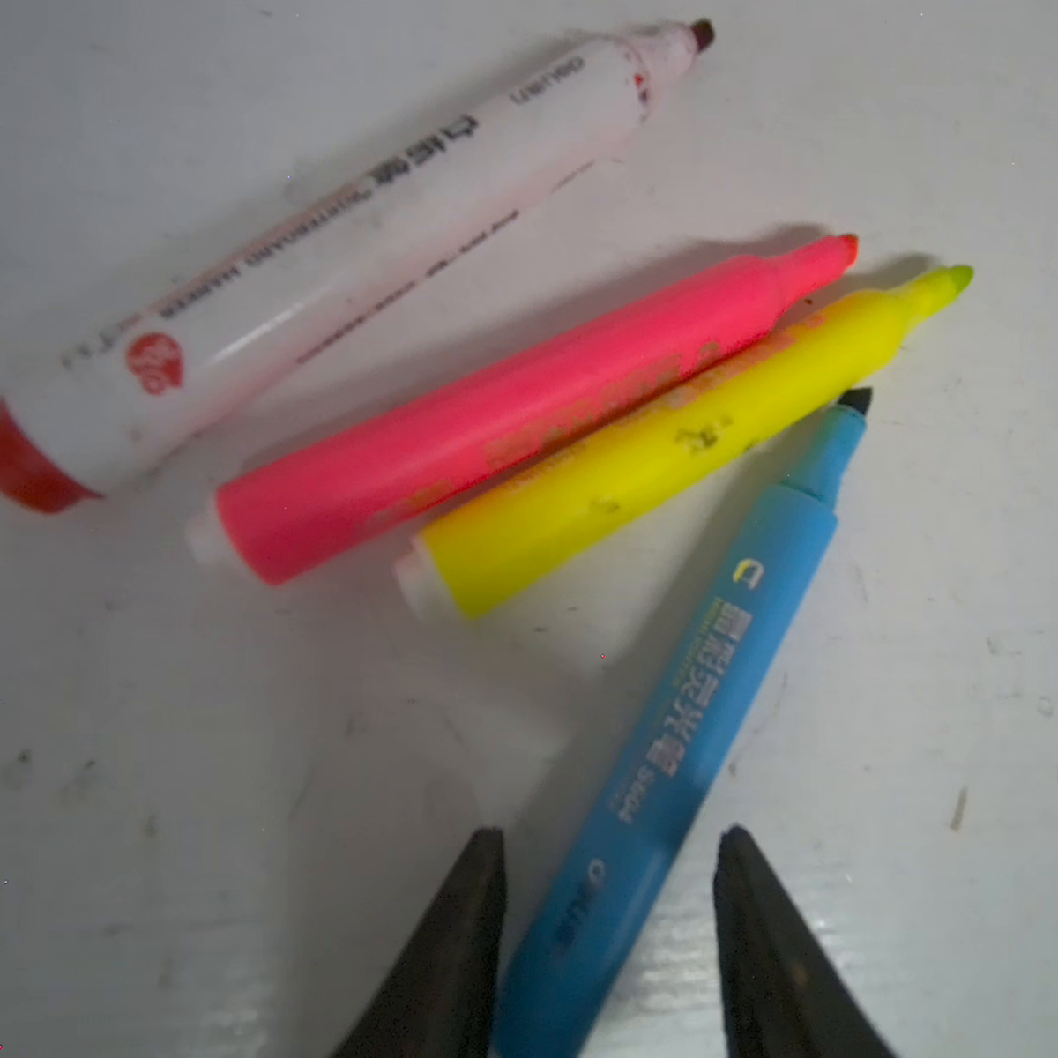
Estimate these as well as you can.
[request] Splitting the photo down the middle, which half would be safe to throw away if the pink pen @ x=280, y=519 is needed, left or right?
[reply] right
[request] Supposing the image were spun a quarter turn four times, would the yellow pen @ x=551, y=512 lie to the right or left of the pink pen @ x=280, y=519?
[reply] right
